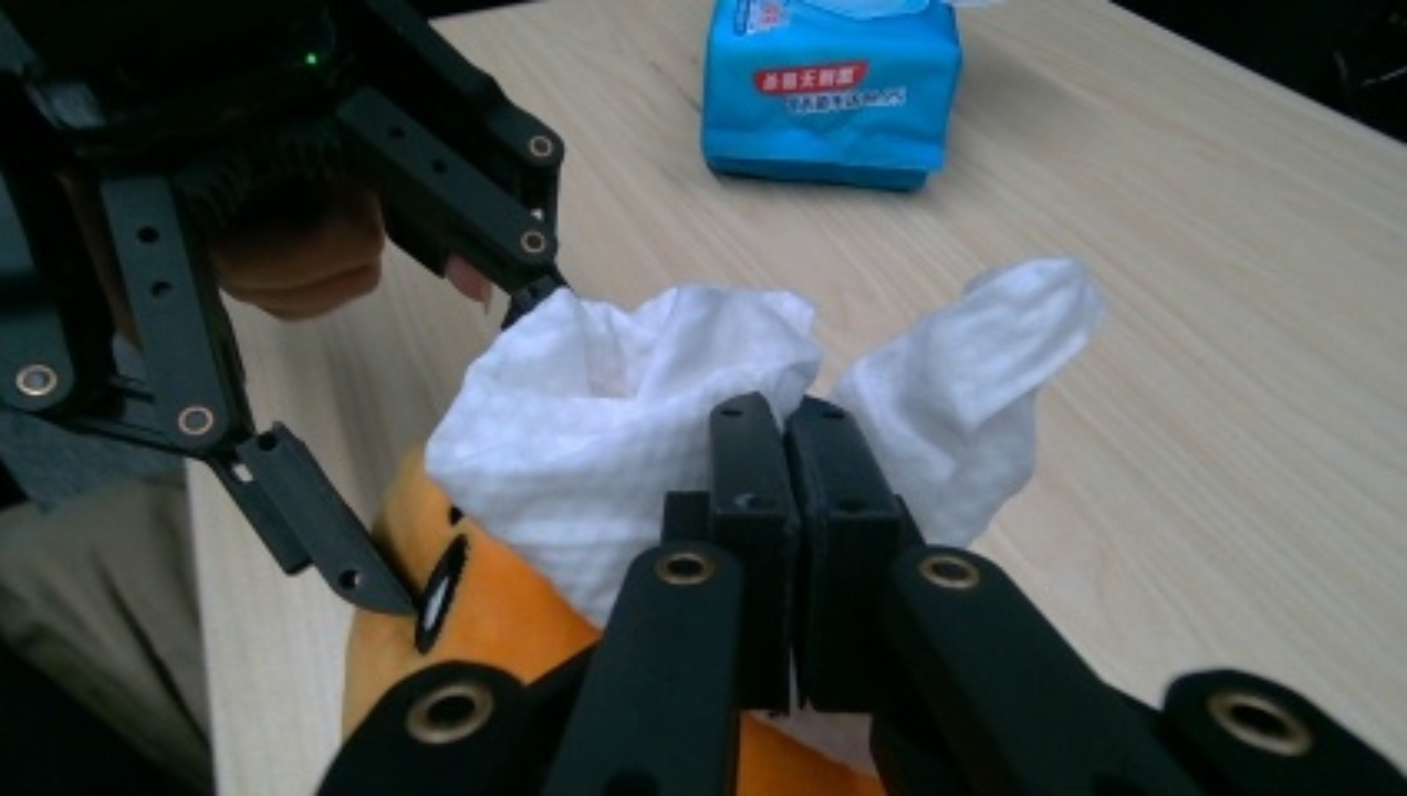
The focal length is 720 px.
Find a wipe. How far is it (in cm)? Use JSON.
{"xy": [827, 71], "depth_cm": 31.4}
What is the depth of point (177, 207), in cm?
13.0
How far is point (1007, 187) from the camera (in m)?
0.36
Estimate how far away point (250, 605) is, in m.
0.21
